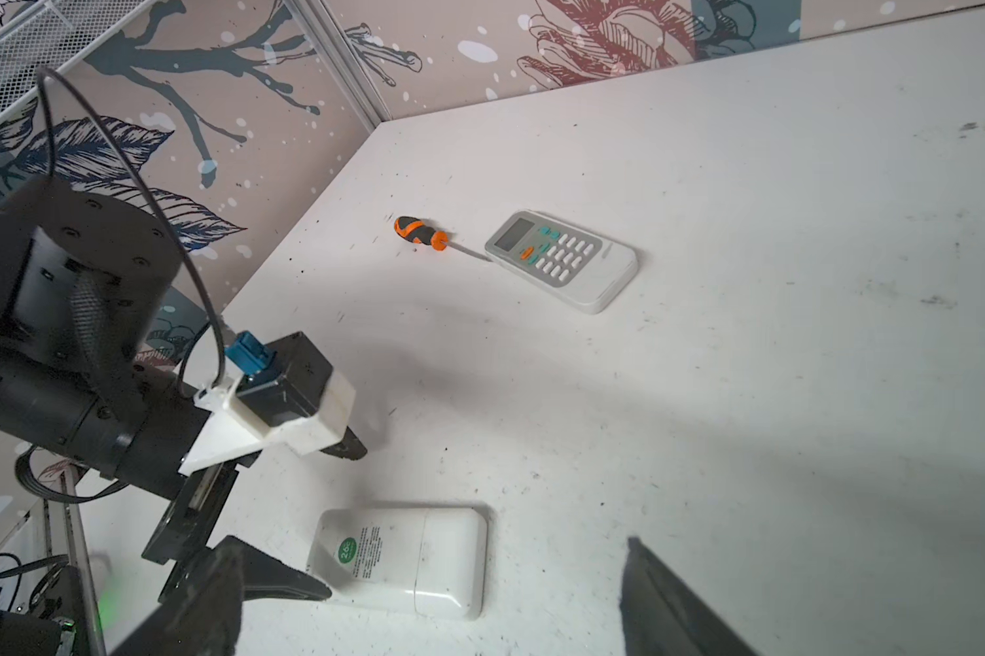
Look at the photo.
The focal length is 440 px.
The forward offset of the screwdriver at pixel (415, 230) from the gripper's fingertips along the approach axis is 16.0 inches.
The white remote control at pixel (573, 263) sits 11.0 inches from the gripper's fingertips.
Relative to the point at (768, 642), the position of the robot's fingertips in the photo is higher.
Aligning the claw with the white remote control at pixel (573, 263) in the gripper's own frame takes 4.4 inches to the right and 1.2 inches down.
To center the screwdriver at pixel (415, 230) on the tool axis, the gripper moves 0.5 inches to the left and 2.0 inches down.
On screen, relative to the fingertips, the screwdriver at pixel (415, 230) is higher.
